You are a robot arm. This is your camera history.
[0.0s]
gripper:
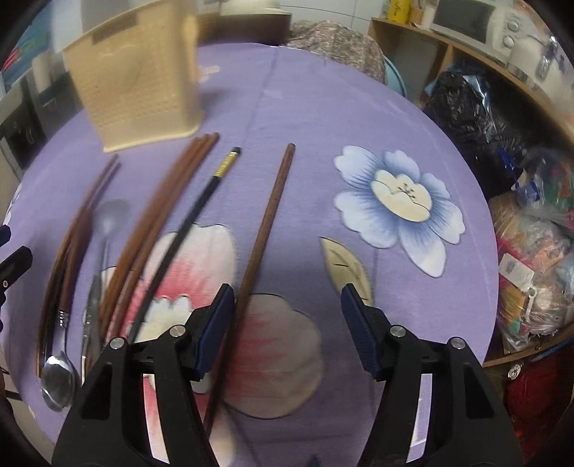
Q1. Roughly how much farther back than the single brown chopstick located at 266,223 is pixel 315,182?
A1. It's 1.0 inches deeper.

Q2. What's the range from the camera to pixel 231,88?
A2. It's about 10.7 inches away.

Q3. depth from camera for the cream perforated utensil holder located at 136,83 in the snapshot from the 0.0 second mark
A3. Depth: 5.3 inches.

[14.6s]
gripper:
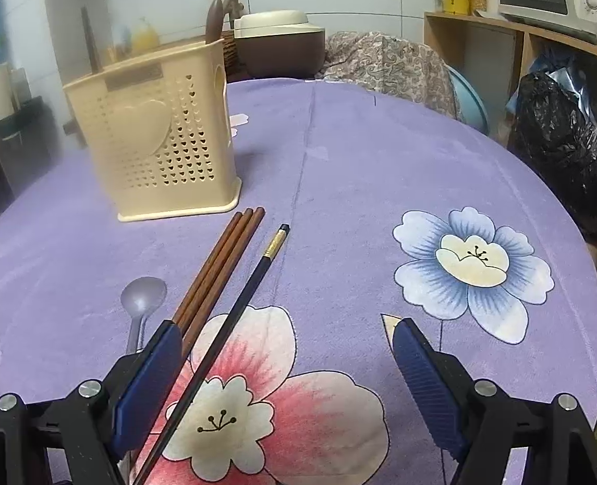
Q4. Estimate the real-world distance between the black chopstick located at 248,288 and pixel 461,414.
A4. It's about 7.0 inches.

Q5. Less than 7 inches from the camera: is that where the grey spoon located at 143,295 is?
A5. no

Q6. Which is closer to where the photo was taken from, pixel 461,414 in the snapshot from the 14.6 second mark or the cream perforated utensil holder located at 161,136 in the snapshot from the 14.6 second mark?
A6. Pixel 461,414 in the snapshot from the 14.6 second mark, I think.

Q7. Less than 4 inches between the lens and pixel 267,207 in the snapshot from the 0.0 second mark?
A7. no

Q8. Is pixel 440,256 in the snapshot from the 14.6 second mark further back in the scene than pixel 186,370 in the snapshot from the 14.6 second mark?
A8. yes

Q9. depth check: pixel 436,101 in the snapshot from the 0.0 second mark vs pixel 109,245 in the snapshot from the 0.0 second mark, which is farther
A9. That's pixel 436,101 in the snapshot from the 0.0 second mark.

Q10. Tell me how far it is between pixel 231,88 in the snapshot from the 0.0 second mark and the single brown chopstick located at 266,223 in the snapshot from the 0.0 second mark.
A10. 9.8 inches

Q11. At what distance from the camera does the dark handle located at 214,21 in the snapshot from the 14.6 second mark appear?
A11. It's 8.8 inches away.

